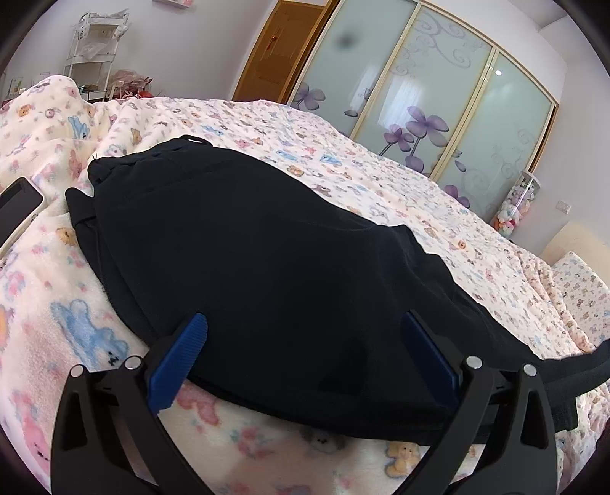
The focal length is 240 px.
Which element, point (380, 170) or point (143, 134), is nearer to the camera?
point (143, 134)

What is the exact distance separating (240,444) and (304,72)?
8.125 ft

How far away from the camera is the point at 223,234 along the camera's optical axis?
0.152m

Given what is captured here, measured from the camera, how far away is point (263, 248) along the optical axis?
155 mm

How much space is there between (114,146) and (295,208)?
243mm

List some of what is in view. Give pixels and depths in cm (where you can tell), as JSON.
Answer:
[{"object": "white shelf rack", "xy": [95, 46]}, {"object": "bed blanket", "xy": [343, 160]}, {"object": "wooden door", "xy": [275, 50], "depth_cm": 206.1}, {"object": "phone", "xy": [19, 206]}]

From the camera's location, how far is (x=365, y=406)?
100 millimetres

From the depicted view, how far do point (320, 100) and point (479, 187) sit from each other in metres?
1.724

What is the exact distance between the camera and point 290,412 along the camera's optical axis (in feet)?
0.300

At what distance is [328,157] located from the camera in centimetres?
52.7

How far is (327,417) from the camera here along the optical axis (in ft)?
0.303

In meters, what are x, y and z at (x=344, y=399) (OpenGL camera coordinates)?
(0.020, -0.078, -0.102)

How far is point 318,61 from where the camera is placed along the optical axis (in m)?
1.697

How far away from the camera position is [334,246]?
165 millimetres

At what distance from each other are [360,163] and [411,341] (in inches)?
27.16

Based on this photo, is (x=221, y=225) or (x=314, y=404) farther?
(x=221, y=225)

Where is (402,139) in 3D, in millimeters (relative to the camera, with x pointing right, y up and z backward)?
(881, 984, -1817)
